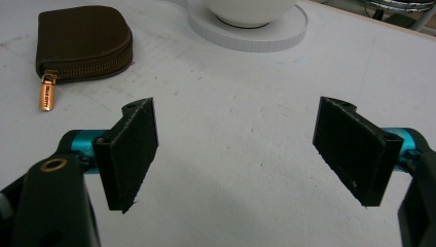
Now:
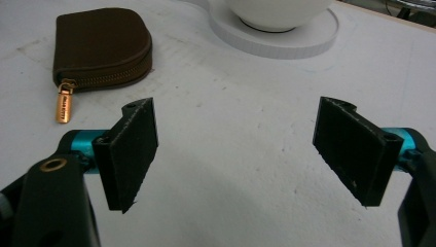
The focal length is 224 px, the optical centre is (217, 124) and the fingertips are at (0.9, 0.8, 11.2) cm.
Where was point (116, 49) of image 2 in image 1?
[97, 43]
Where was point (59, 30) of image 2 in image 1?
[41, 25]
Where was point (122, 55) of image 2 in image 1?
[103, 47]
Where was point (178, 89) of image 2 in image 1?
[157, 79]
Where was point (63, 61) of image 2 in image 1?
[45, 53]
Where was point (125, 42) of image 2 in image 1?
[106, 36]
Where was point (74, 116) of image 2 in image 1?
[57, 105]
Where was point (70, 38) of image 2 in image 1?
[52, 33]
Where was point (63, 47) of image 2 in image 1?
[45, 41]
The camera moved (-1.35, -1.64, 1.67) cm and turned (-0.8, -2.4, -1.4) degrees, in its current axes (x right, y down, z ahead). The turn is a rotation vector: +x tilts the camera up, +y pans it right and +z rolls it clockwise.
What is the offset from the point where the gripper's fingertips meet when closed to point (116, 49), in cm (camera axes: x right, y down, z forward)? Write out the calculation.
Match in image 1: (97, 43)
Lens distortion: small
Without the rotation = (97, 43) rotated by (0.8, 2.4, 1.4) degrees = (110, 38)
Disparity in y = 38 - 49 = -11 px
Pixels from centre = 38 - 124 = -86 px
Depth = (focal length · move down - pixels from centre · move ahead) / disparity = (224 · (-1.64) - (-86) · 1.67) / (-11) = (-367.36 - (-143.62)) / (-11) = -223.74 / (-11) = 20.3 cm
Right of the camera = (x - centre x) · depth / focal length = (116 - 217) · 20.3 / 224 = -9.2 cm
Down from the camera = (y - centre y) · depth / focal length = (49 - 124) · 20.3 / 224 = -6.8 cm
From the fingertips = (right, down, depth) - fingertips = (-9.2, -6.8, 20.3) - (0.9, 0.8, 11.2) = (-10.1, -7.6, 9.1) cm
If I closed now, would that point be between the fingertips? no
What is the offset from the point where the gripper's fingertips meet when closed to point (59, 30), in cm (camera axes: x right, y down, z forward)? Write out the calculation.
Match in image 1: (41, 25)
Lens distortion: small, but there's too little parallax to triangulate reliably
Depth by eye ≈ 21.0 cm
Right of the camera ≈ -15.0 cm
Down from the camera ≈ -8.9 cm
From the fingertips = (right, down, depth) - fingertips = (-15.0, -8.9, 21.0) - (0.9, 0.8, 11.2) = (-15.9, -9.7, 9.8) cm
If I closed now, would that point be between the fingertips? no
